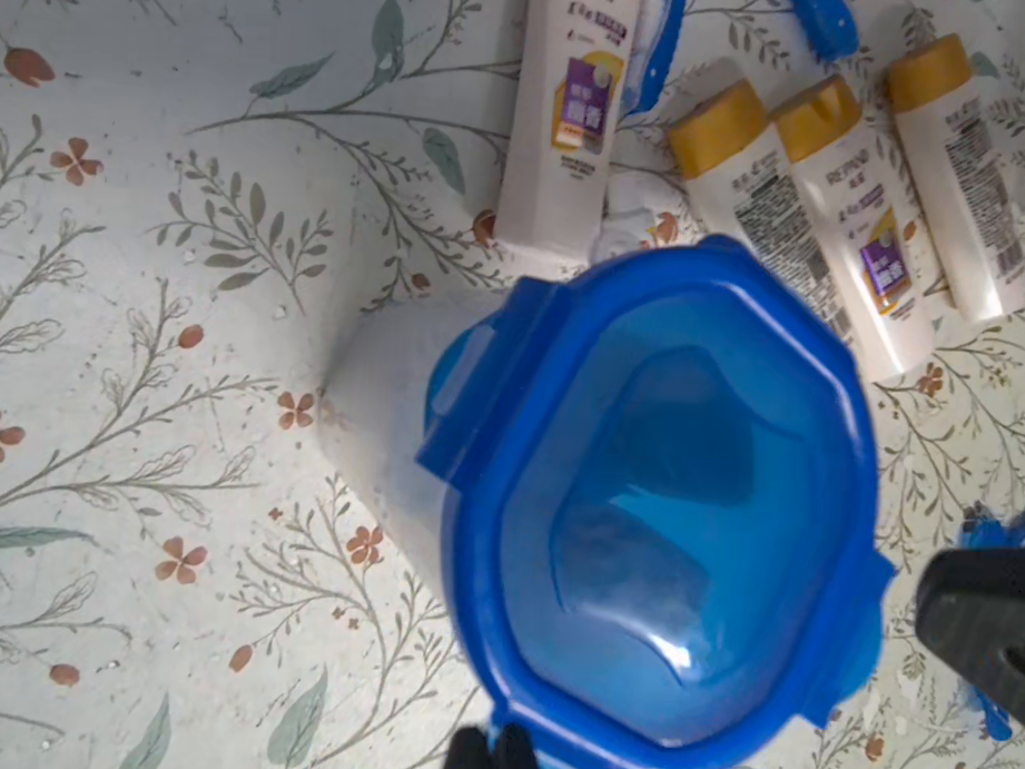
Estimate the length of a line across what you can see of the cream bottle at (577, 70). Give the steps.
Physical size ≈ 3.5 cm
Opposite edges: (521, 62), (623, 77)
Size in the image = √((623 - 521)² + (77 - 62)²) = 103 px
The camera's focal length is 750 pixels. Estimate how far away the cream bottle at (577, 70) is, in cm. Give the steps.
Distance = focal length × physical size / size in the image = 750 × 3.5 / 103 = 25.5 cm
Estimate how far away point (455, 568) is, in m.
0.108
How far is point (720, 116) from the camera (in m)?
0.275
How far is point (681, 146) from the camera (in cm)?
27.9
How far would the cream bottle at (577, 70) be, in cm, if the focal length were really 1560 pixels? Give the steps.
Distance = focal length × physical size / size in the image = 1560 × 3.5 / 103 = 53.0 cm
